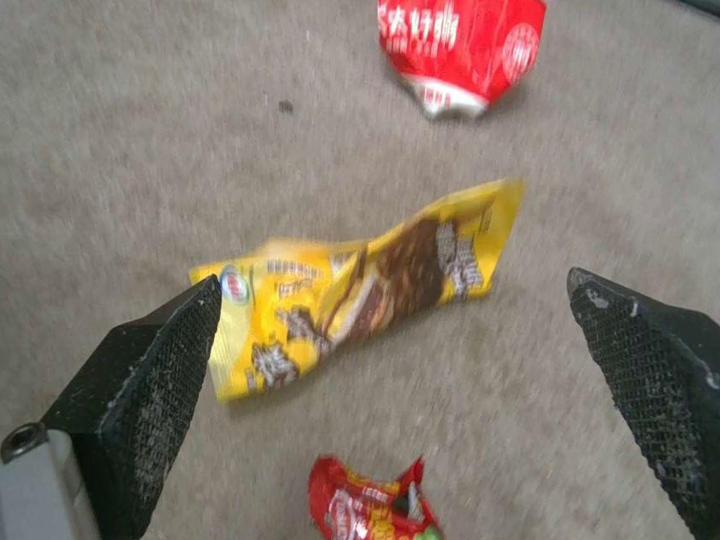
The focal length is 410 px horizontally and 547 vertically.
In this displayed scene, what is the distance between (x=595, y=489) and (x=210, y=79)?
35.3 centimetres

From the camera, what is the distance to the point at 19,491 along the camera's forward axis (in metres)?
0.062

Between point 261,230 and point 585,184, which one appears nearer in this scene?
point 261,230

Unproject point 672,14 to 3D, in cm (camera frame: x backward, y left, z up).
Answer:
(-62.9, -47.9, 29.4)

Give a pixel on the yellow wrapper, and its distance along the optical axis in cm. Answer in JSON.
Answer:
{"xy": [357, 287], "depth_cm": 23.7}

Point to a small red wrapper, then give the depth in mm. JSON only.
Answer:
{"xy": [370, 507], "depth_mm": 192}

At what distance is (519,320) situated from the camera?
27.7 cm

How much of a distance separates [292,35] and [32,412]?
1.044ft

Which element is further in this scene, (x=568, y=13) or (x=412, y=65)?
(x=568, y=13)

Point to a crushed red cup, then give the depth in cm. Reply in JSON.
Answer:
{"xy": [458, 33], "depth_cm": 36.8}

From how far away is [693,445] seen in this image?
7.9cm

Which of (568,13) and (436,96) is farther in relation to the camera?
(568,13)

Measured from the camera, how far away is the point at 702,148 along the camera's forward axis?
1.437 ft

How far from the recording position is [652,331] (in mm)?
88

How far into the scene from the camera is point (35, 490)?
0.062 metres

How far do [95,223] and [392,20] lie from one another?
26.7cm

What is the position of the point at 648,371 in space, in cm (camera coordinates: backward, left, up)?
(-8.9, -6.3, -1.7)

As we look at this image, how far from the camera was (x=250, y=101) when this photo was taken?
0.339 m

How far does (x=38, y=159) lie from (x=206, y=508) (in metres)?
0.212

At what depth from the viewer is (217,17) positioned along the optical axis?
393mm
